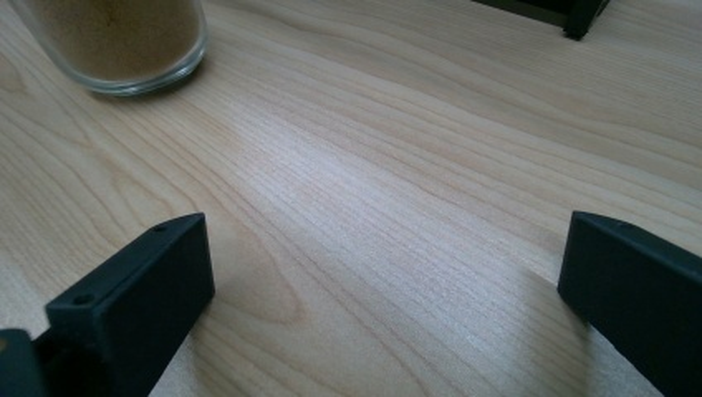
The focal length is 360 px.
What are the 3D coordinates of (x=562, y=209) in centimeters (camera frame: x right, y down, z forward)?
(9.0, 0.4, 15.0)

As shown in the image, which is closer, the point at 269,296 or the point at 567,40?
the point at 269,296

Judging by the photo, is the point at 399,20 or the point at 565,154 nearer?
the point at 565,154

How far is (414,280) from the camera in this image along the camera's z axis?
0.430 feet

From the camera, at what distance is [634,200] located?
6.02 inches

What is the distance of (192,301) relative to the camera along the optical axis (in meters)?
0.086

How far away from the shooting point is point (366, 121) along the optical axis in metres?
0.181

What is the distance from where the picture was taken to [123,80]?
0.582 ft

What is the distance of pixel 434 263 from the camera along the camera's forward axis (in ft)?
0.444

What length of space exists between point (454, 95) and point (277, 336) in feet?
0.493

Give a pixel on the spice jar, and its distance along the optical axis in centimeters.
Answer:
(125, 42), 16.5 centimeters

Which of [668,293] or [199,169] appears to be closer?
[668,293]

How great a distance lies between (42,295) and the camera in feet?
0.392

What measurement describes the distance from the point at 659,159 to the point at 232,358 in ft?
0.661

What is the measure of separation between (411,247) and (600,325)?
6.5 centimetres

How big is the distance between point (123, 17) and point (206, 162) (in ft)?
0.240

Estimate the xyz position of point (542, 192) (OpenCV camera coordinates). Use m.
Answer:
(0.084, -0.003, 0.155)

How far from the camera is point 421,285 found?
0.130m
